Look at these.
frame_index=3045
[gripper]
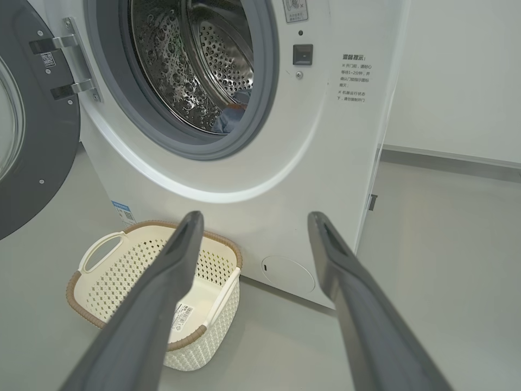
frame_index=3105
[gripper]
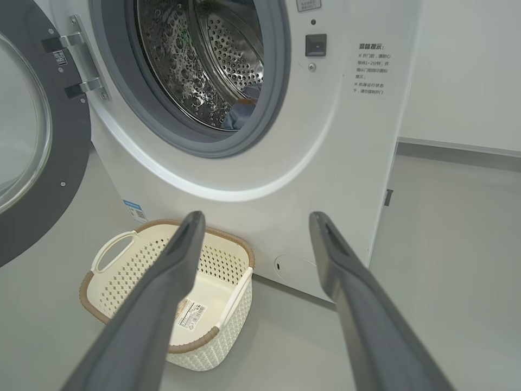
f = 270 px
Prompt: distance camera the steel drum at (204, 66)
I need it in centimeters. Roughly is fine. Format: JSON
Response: {"result_cm": 74}

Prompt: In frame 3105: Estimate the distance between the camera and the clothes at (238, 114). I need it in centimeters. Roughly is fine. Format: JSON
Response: {"result_cm": 55}

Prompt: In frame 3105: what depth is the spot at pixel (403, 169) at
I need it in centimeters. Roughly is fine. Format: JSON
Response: {"result_cm": 93}

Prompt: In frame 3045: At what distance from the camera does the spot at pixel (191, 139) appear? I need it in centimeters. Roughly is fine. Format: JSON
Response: {"result_cm": 49}

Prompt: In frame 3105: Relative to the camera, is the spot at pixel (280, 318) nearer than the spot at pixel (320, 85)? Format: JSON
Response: {"result": false}

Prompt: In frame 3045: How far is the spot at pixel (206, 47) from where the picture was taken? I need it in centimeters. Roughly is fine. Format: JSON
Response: {"result_cm": 72}

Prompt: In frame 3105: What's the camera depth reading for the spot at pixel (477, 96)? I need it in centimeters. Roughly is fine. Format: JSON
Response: {"result_cm": 78}

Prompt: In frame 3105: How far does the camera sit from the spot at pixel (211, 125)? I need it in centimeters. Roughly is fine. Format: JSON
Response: {"result_cm": 57}

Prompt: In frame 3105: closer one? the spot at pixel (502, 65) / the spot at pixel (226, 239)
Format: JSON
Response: {"result": "spot at pixel (226, 239)"}

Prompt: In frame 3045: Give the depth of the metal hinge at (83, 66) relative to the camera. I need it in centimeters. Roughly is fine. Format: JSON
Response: {"result_cm": 46}

